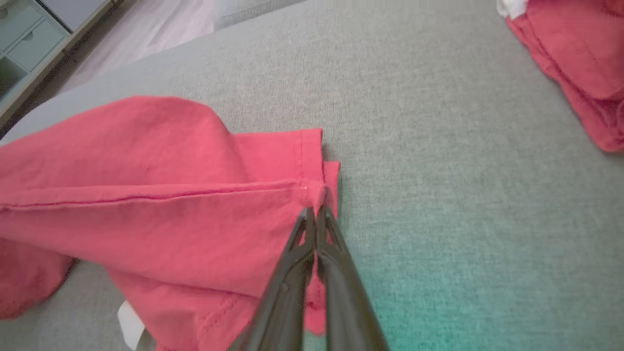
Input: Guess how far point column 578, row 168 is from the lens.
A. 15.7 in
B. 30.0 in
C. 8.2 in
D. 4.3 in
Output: D
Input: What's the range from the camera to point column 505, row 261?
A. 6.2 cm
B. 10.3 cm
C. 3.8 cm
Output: B
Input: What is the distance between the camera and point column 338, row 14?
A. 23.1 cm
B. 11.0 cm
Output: A
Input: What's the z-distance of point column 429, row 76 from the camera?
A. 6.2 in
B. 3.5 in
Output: A
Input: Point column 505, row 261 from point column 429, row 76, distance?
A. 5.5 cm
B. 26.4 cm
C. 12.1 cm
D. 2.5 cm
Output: C
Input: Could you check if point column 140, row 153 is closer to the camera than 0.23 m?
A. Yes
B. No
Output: A
